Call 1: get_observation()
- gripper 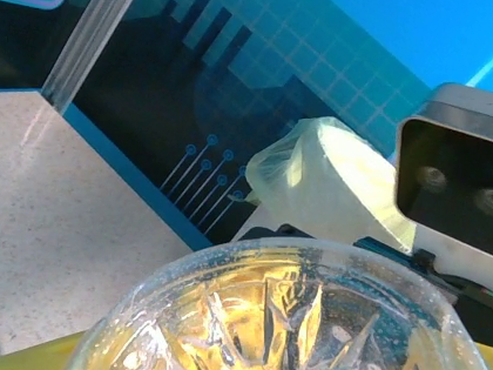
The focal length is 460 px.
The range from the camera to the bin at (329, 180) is 41.1 cm.
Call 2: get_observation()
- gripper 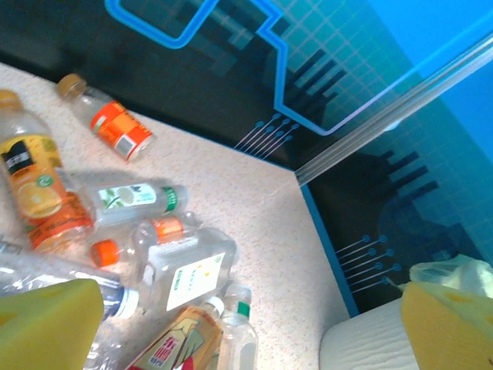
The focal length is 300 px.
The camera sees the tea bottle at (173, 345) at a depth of 32.4 cm.
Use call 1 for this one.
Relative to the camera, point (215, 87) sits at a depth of 72.5 cm.
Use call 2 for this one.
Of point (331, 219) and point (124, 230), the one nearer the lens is point (124, 230).
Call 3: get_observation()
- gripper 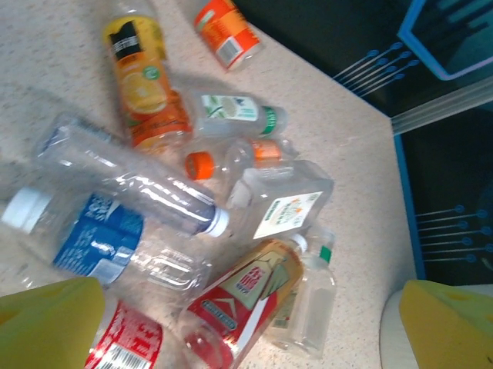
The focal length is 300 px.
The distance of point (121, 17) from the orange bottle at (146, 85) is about 7.3 cm.
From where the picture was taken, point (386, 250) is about 60.2 cm away.
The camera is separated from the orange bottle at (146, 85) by 28.1 cm.
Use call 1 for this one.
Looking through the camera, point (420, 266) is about 17.1 cm away.
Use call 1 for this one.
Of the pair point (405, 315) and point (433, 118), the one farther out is point (433, 118).
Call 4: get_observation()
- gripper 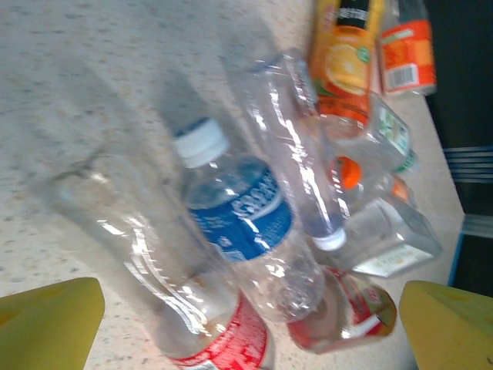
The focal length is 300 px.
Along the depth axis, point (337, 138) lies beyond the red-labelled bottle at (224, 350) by 11.0 cm.
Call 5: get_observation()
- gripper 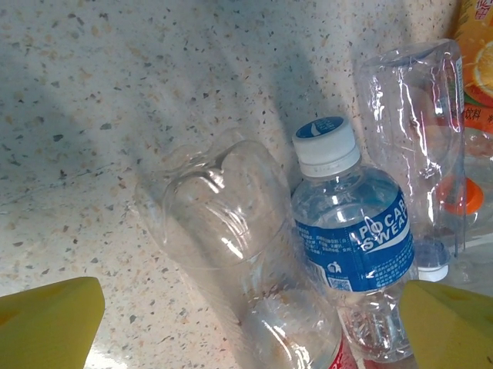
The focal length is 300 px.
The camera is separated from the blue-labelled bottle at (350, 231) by 14.6 cm.
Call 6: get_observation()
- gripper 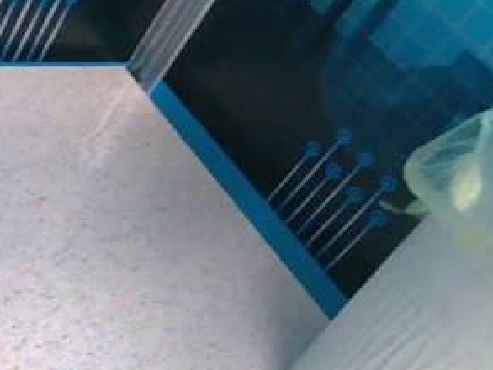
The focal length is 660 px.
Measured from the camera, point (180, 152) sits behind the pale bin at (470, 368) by 35.8 cm.
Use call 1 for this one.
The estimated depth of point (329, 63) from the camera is 65.1 cm.
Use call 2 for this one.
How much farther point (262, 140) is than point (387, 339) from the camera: 29.4 cm.
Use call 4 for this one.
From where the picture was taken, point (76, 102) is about 17.0 cm away.
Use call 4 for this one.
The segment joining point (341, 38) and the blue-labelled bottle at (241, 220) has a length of 19.2 cm.
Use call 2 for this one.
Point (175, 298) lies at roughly 36.7 cm from the camera.
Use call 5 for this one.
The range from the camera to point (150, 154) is 14.1 cm.
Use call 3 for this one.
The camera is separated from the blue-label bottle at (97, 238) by 21.6 cm.
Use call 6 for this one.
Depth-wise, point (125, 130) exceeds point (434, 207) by 27.3 cm.
